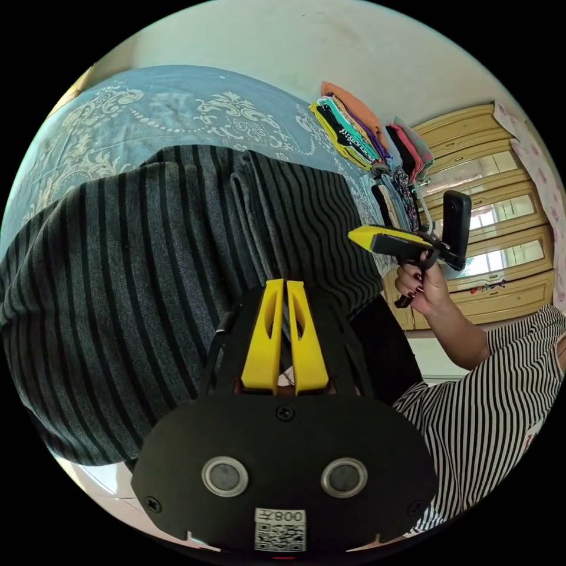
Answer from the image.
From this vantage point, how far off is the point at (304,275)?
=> Roughly 311 mm
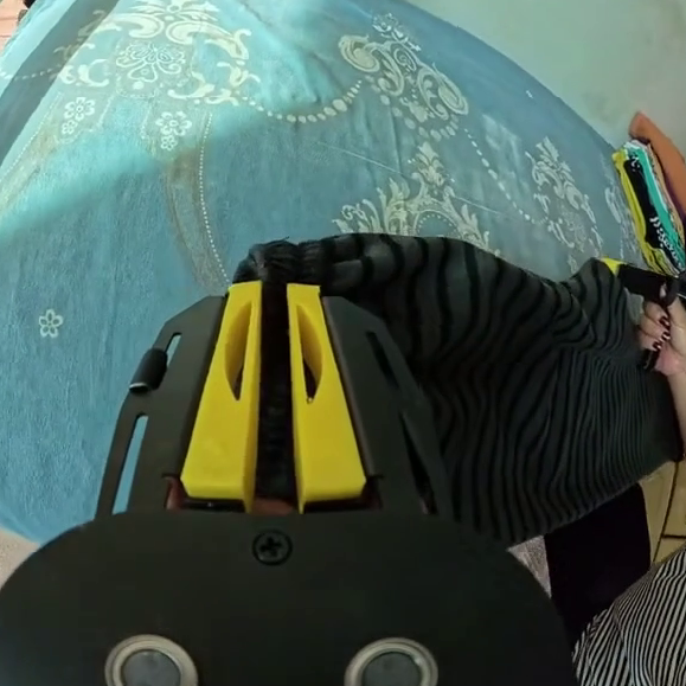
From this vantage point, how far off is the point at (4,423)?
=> Roughly 204 mm
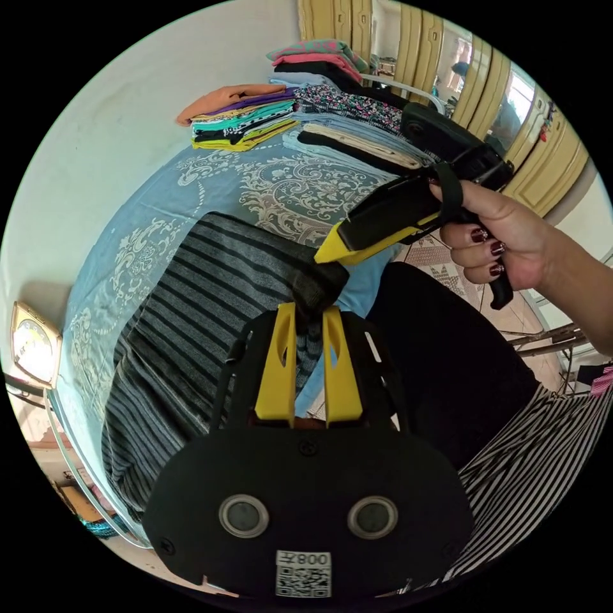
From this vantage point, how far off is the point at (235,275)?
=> Roughly 311 mm
